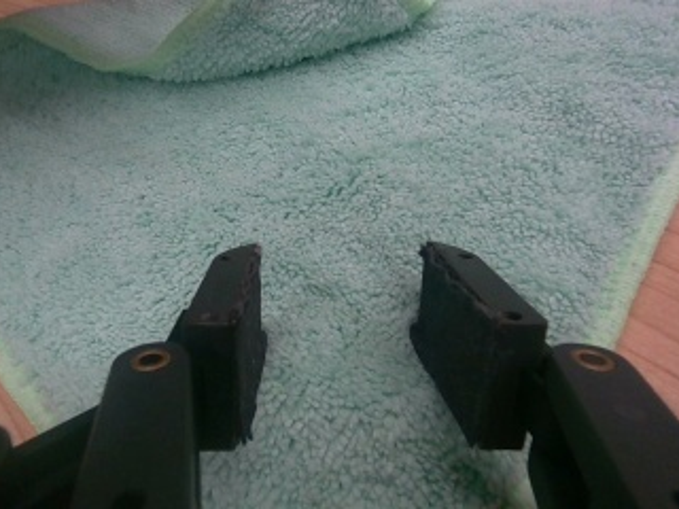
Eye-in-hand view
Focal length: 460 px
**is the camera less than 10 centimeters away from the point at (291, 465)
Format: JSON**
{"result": true}

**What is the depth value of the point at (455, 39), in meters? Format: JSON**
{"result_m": 0.167}

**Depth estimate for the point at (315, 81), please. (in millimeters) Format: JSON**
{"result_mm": 162}

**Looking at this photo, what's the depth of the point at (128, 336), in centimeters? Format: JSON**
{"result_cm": 10.2}

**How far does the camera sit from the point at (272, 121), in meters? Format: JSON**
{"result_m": 0.151}

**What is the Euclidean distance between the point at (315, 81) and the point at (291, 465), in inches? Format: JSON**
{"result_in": 5.0}

